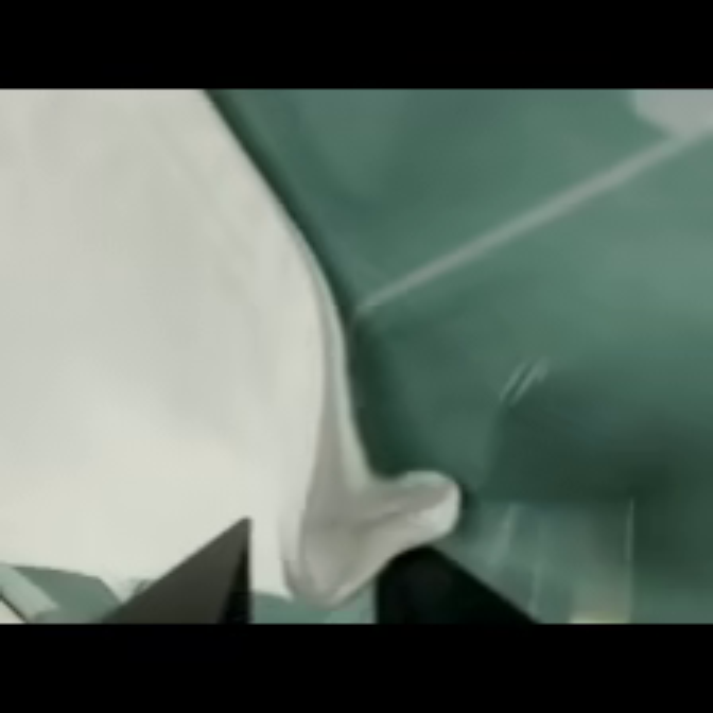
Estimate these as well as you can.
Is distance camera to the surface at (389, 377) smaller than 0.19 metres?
Yes
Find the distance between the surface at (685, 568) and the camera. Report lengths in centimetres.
14.6 centimetres
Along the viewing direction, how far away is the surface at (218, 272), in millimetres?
159 millimetres
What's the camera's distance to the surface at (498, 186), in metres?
0.116 metres
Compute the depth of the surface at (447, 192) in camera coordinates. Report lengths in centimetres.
12.1 centimetres
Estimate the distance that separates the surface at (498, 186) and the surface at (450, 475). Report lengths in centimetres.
6.9 centimetres
